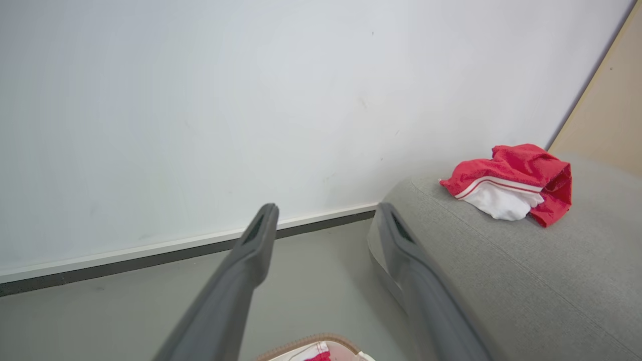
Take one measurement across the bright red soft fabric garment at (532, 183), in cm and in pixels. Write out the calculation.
Real size ≈ 20.2 cm
Edges: (463, 161), (571, 196)
Size in the image = √((571 - 463)² + (196 - 161)²) = 114 px
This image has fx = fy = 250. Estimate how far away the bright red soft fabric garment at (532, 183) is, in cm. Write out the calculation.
Distance from the camera = focal length × real size / size in the image = 250 × 20.2 / 114 = 44.3 cm
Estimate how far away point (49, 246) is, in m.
0.491
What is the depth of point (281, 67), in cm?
52.0
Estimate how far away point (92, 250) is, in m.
0.538
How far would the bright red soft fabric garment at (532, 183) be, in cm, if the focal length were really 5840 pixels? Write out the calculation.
Distance from the camera = focal length × real size / size in the image = 5840 × 20.2 / 114 = 1034.8 cm
